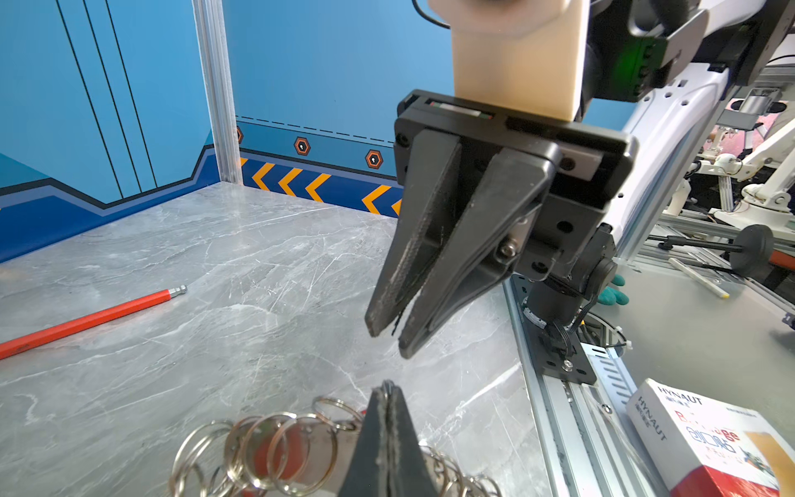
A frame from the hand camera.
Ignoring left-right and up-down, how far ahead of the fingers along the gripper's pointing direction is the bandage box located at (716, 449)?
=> Roughly 7.2 cm ahead of the tips.
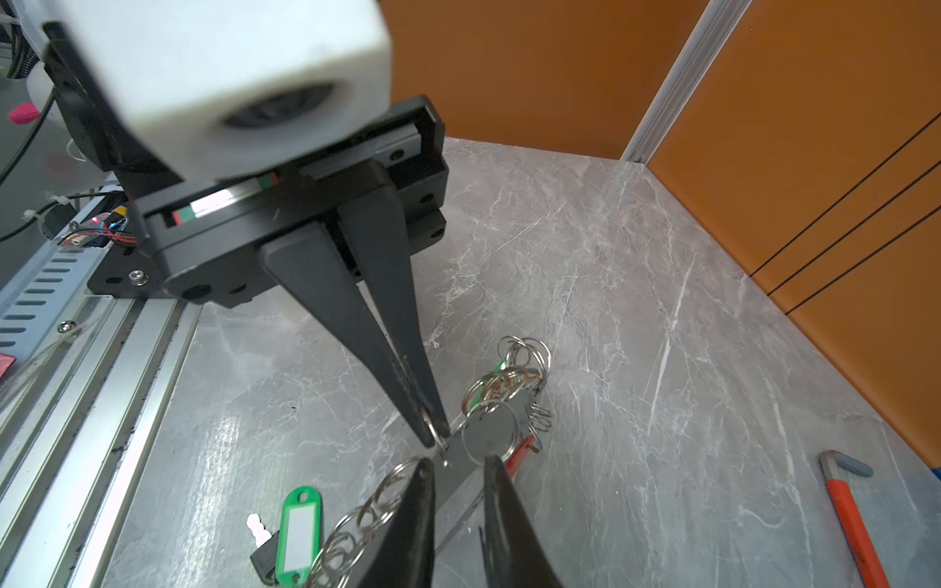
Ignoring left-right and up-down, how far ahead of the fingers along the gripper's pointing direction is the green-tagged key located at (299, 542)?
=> Roughly 5.1 cm ahead of the tips.
